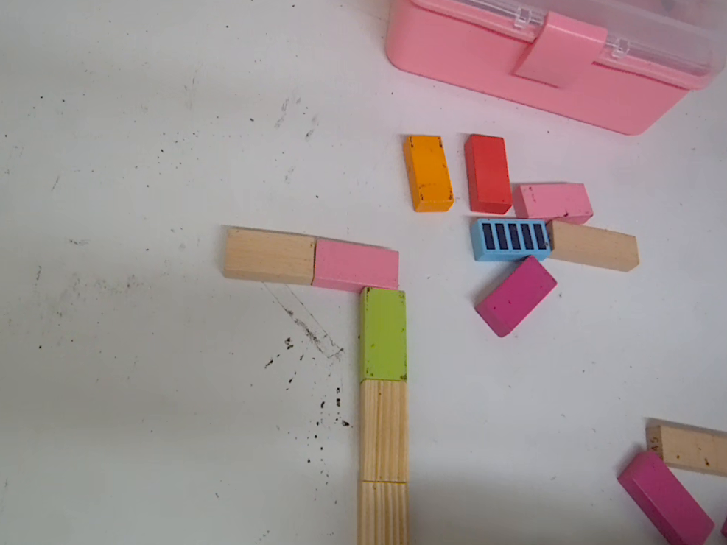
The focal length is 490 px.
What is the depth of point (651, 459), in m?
0.335
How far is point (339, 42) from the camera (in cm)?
41.7
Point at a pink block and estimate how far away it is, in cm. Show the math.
Location: (357, 266)
Endpoints: (314, 262), (398, 273)
Apparent size = sqrt((398 - 314)**2 + (273 - 262)**2) = 85 px
Real size ~ 5.9 cm
Distance = focal length * real size / apparent size = 490 * 5.9 / 85 = 34.0 cm
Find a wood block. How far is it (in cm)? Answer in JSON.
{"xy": [269, 255], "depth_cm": 33.0}
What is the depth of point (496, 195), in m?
0.381
